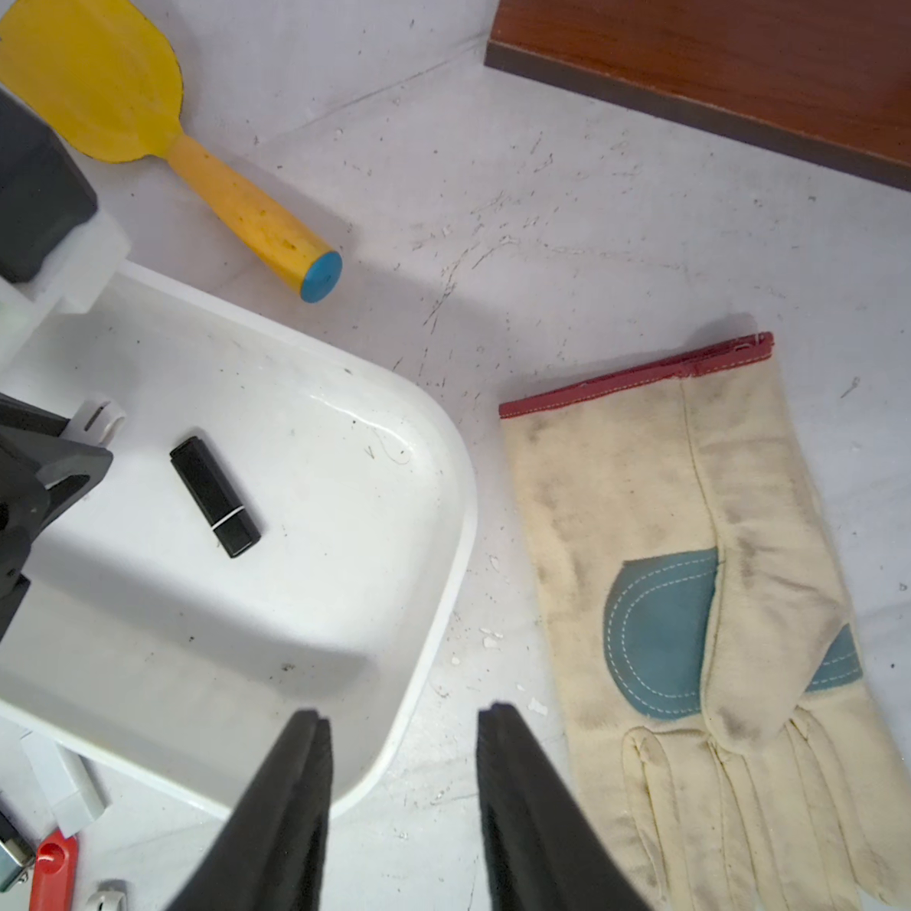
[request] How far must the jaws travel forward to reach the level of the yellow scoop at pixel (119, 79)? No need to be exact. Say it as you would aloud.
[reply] twenty-four centimetres
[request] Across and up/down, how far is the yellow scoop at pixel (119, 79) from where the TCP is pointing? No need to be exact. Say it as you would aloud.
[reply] fourteen centimetres to the left, twelve centimetres up
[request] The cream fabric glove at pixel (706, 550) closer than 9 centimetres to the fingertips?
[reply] no
